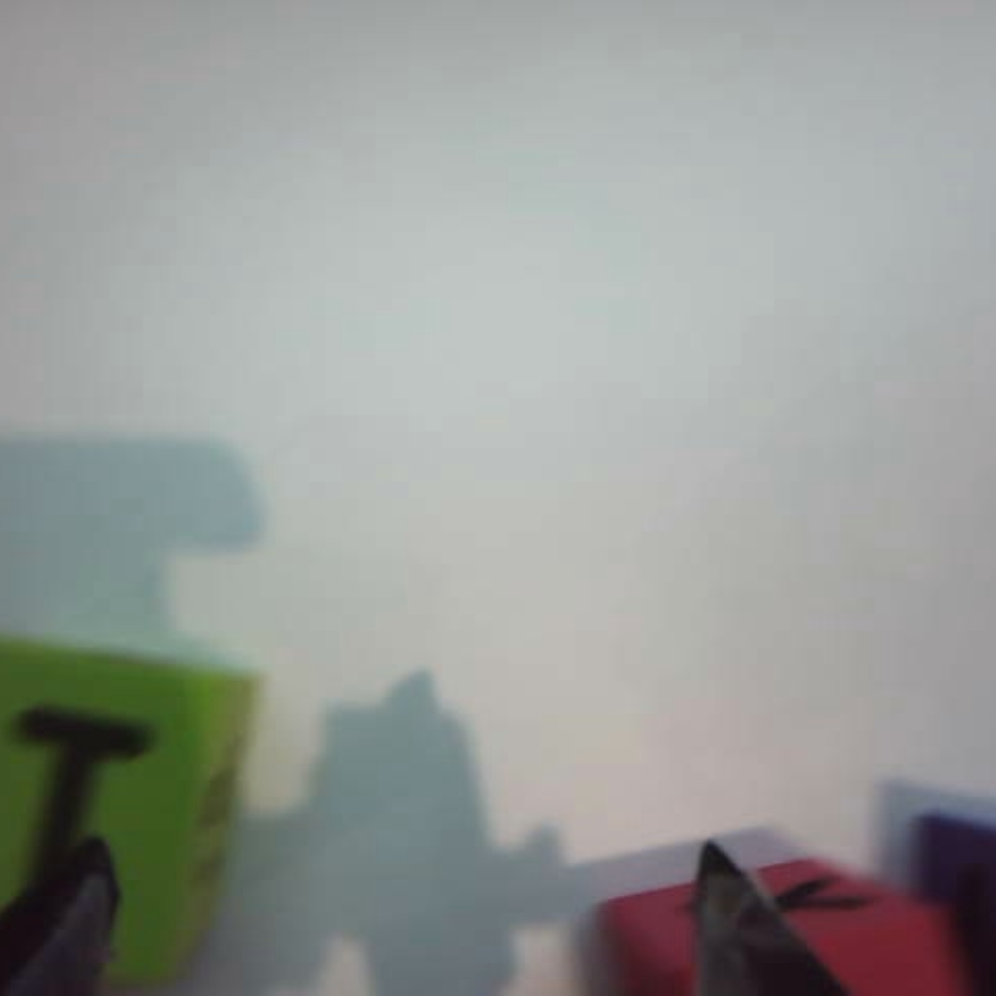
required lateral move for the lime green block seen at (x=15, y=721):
left
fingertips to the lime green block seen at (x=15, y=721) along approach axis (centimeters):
5
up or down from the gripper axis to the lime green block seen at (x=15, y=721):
down
